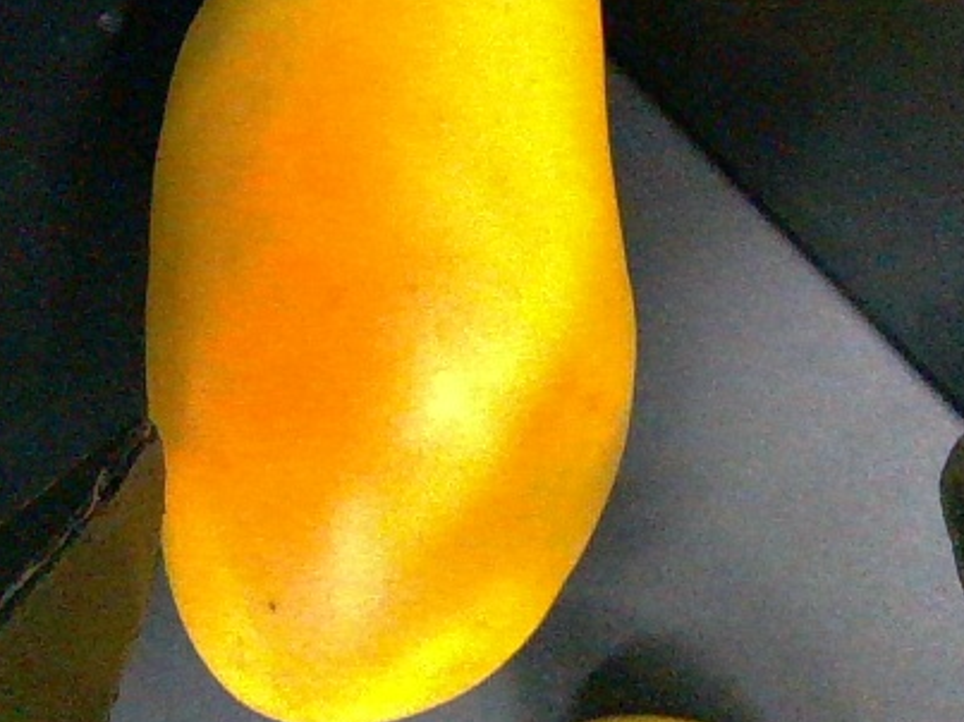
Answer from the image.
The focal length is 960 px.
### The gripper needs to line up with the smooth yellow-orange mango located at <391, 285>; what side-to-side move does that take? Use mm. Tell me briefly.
17mm left, roughly.

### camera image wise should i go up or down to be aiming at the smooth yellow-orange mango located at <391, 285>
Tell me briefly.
Head up to aim at the smooth yellow-orange mango located at <391, 285>.

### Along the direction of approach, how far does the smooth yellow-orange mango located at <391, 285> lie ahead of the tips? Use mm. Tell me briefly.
Still 12mm.

